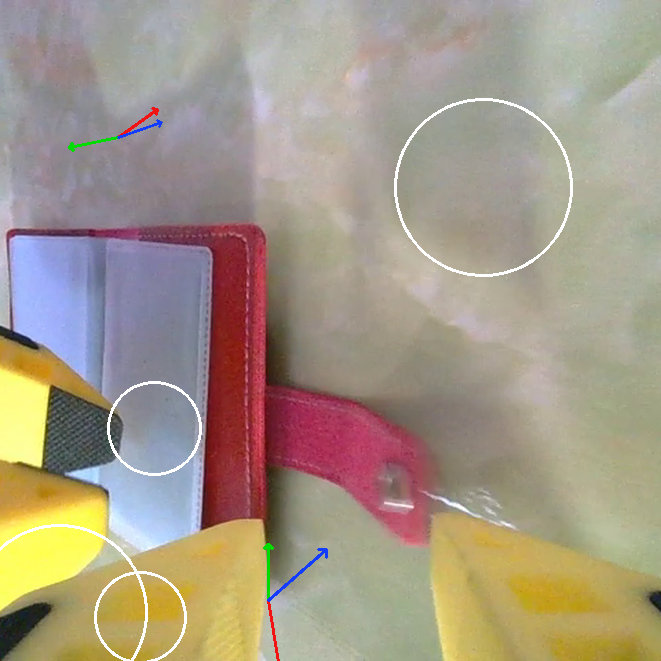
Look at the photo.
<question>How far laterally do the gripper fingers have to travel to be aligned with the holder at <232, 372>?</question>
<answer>Close to 0.029 m to the left.</answer>
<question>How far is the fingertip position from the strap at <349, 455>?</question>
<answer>The fingertips are 0.037 m from the strap at <349, 455>.</answer>
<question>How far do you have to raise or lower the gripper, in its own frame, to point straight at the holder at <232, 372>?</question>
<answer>Go 0.006 m up.</answer>
